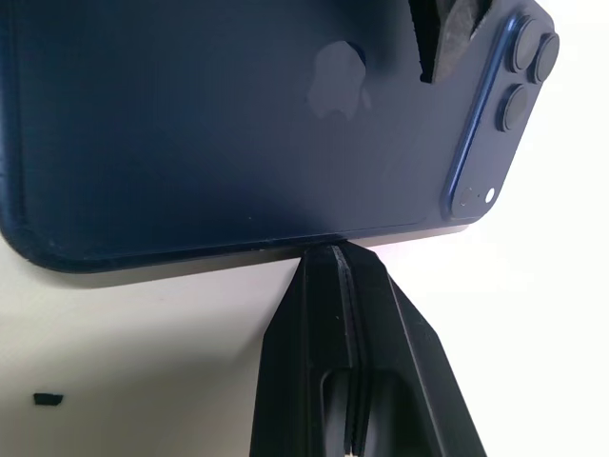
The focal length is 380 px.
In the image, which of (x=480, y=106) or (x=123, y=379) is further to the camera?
(x=480, y=106)

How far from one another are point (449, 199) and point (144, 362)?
0.100 metres

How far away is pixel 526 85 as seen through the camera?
0.128 metres

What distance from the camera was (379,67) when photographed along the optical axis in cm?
8.7

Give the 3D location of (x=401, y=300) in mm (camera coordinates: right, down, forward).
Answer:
(20, 14, 74)

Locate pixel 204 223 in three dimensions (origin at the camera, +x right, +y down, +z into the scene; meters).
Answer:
(-0.019, -0.001, 0.074)

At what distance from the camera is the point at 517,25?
110 mm

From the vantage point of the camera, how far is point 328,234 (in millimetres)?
94

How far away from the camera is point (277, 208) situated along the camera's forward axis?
82mm

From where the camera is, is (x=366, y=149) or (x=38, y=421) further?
(x=366, y=149)

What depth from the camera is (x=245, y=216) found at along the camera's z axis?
0.079 m

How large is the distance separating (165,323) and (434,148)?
8.6 cm

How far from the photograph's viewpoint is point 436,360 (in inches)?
2.44

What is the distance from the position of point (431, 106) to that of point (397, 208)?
30 millimetres

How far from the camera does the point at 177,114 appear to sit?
0.215ft

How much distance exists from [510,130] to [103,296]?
0.139 metres

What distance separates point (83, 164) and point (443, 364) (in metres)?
0.067

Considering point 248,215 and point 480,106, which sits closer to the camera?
point 248,215

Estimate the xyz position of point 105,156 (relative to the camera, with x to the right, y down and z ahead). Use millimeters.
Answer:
(-32, -12, 61)

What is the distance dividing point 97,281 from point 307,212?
0.149 feet

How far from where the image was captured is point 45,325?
6.7 centimetres
